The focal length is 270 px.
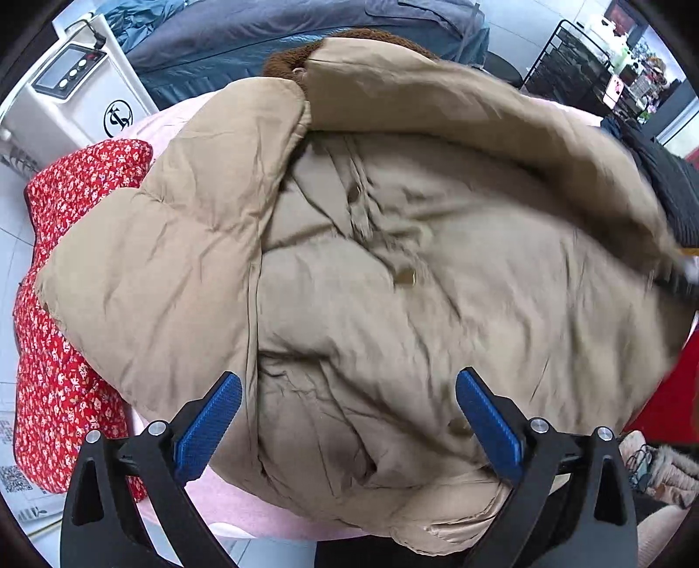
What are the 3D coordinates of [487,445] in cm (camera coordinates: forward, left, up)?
(7.2, -4.7, -5.2)

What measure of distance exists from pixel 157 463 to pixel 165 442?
0.01 m

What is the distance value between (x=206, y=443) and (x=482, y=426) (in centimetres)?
9.6

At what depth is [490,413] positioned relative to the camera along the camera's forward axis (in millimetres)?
74

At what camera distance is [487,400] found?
0.08 m

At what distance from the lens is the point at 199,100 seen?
0.36m

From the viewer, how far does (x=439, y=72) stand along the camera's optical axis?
126 mm

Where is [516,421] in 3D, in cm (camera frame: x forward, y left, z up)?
(6.5, -5.2, -4.0)

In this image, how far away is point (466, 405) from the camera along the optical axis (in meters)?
0.09

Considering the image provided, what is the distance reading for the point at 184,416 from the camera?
70 mm

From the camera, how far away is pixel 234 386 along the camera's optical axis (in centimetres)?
9.9

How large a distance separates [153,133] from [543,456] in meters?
0.62

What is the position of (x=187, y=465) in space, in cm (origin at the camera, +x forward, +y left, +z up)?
(5.6, 4.8, -5.1)

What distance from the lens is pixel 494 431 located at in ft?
0.23

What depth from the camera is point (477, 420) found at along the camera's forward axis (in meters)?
0.08
